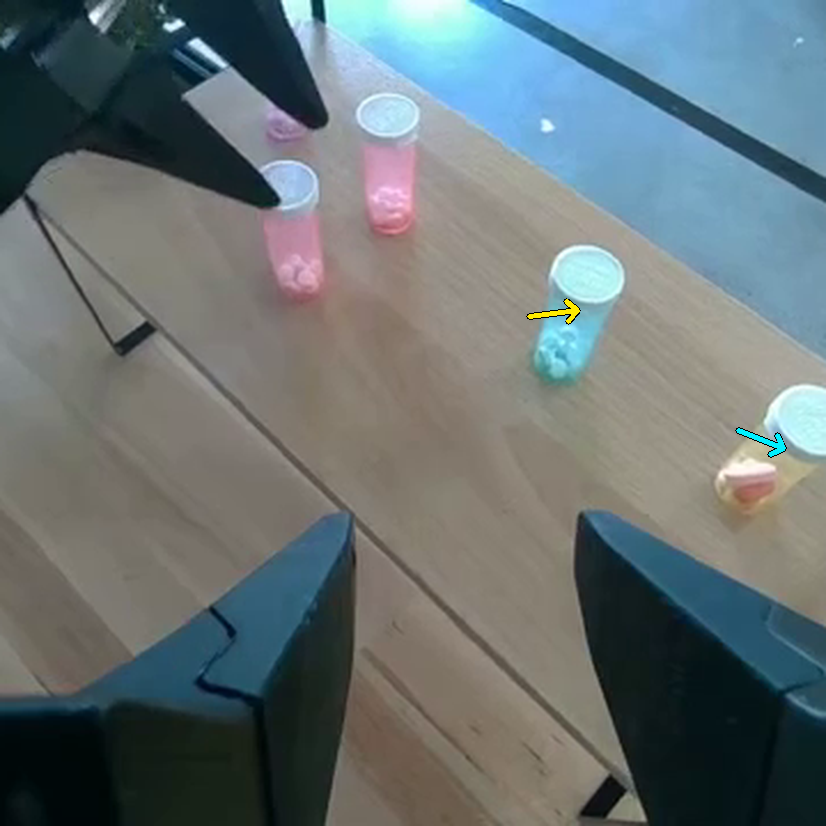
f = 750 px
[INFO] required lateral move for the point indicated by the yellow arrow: Right.
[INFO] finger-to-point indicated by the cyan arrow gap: 179 mm.
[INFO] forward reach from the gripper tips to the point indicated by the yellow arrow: 177 mm.
